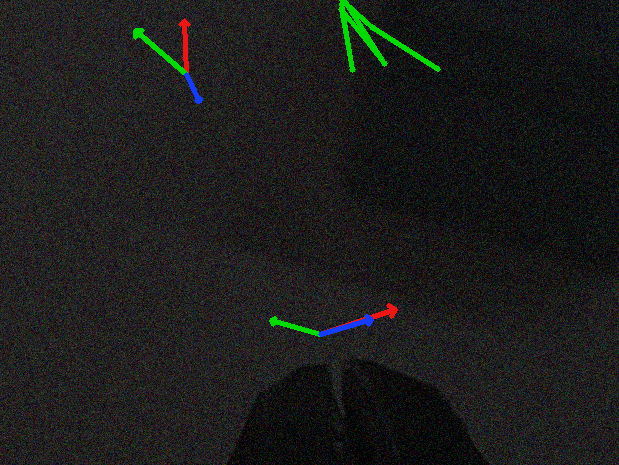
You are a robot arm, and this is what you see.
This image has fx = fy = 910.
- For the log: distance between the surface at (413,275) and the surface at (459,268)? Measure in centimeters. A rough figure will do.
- 1 cm
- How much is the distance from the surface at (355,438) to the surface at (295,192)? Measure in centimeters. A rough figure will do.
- 14 cm
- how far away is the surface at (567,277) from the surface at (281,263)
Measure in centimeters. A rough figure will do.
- 7 cm
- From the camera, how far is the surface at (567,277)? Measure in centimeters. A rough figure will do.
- 21 cm
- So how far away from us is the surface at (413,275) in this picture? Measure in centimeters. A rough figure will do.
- 21 cm
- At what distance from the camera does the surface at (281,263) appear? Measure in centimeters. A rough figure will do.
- 21 cm
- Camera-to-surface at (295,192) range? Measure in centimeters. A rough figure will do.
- 22 cm
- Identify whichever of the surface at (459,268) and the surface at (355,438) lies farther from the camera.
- the surface at (459,268)
